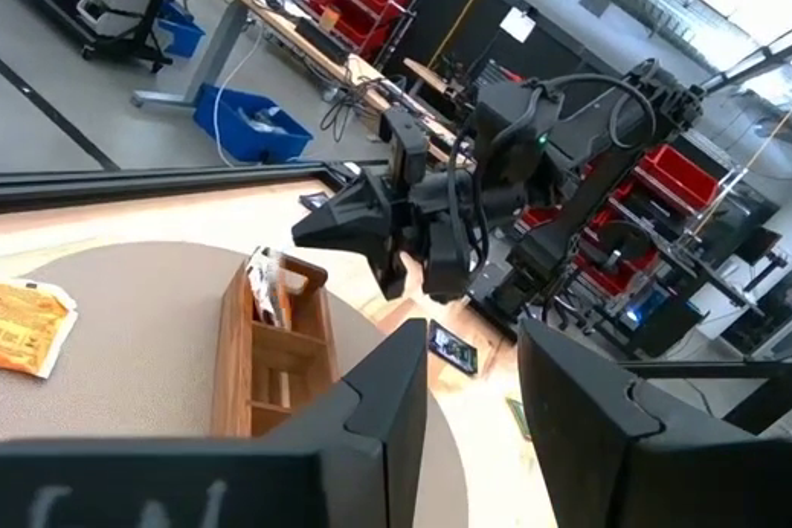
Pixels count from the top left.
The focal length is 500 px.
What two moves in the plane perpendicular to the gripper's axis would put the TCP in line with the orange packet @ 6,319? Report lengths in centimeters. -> left: 26.7cm; down: 8.1cm
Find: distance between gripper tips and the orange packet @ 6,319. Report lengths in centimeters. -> 32.5cm
